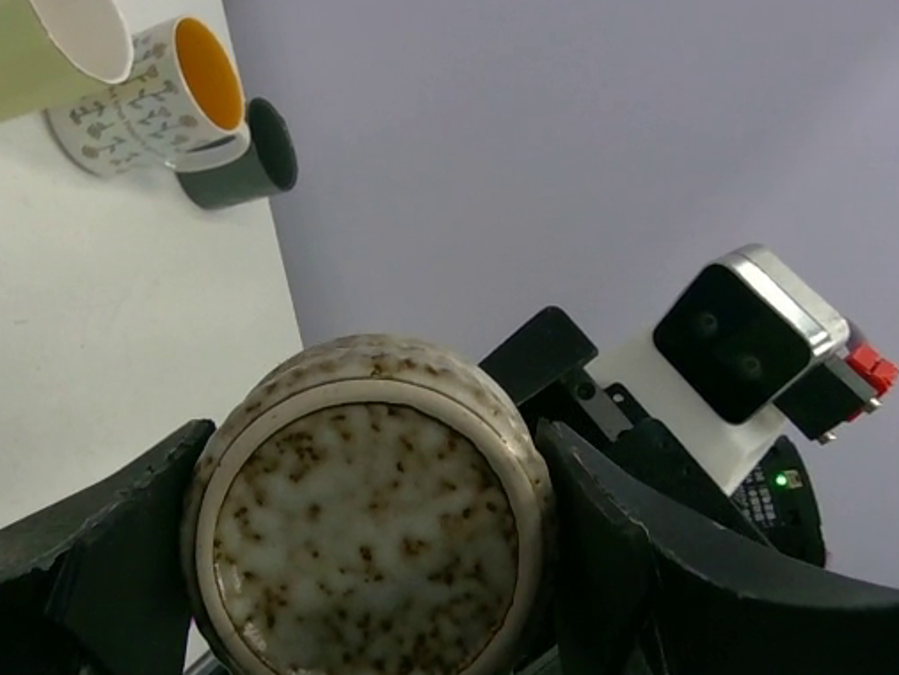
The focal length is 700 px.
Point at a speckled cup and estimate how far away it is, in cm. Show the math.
Position in the image: (370, 517)
Opposite edges: (188, 504), (546, 561)
Size in the image = √((546 - 188)² + (561 - 504)²) = 363 px
Physical size ≈ 6.1 cm
Distance from the camera = focal length × physical size / size in the image = 700 × 6.1 / 363 = 11.8 cm
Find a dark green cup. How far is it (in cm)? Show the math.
Position in the image: (263, 171)
Opposite edges: (208, 209), (287, 127)
Size in the image = √((287 - 208)² + (209 - 127)²) = 114 px
Physical size ≈ 11.3 cm
Distance from the camera = focal length × physical size / size in the image = 700 × 11.3 / 114 = 69.4 cm
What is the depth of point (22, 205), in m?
0.464
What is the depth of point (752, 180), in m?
0.716
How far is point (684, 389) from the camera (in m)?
0.242
